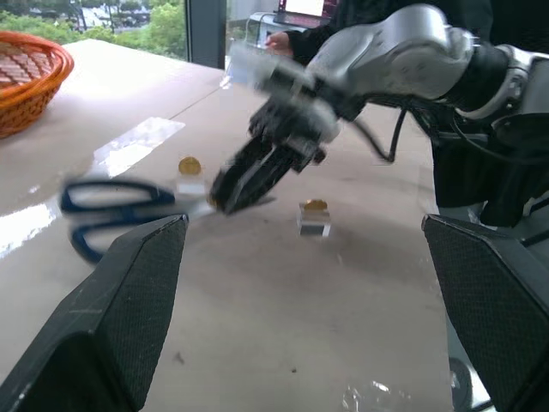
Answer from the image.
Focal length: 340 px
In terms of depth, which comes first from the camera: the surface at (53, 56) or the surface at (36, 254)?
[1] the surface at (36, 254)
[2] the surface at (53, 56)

[1] the surface at (36, 254)

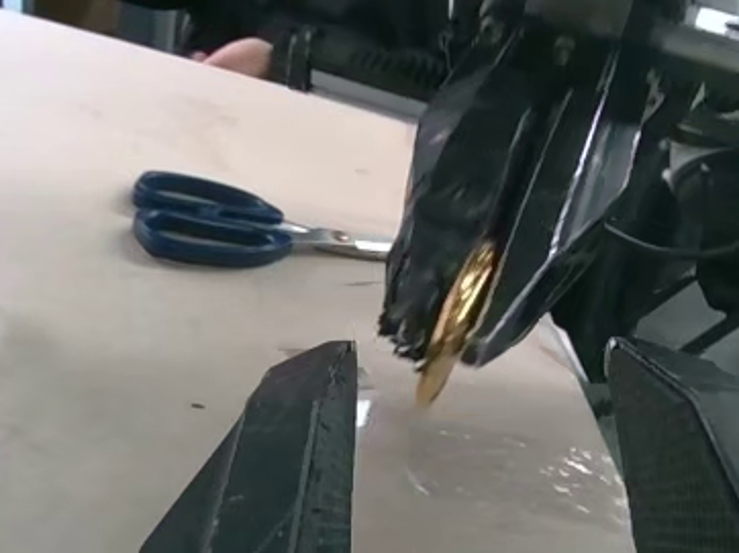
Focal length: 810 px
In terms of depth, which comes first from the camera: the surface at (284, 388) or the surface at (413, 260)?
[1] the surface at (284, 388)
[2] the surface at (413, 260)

[1] the surface at (284, 388)

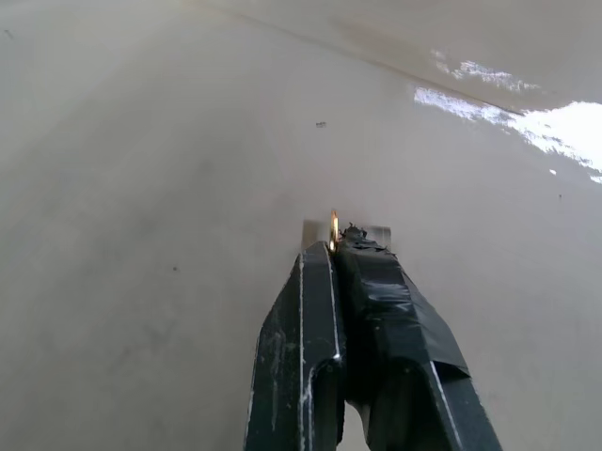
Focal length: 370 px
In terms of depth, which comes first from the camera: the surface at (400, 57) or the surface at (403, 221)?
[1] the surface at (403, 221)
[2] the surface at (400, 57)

[1] the surface at (403, 221)

